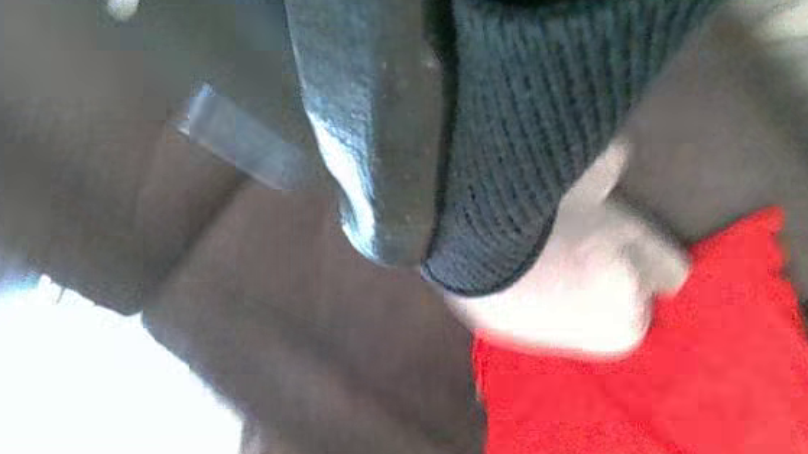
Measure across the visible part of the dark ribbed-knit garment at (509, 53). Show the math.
True size ~ 2.7 cm
Endpoints: (453, 11), (614, 133)
Size in the image = sqrt((614 - 453)**2 + (133 - 11)**2) = 202 px
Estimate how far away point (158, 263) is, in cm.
92.2
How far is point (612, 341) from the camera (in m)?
0.714
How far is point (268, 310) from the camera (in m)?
0.941
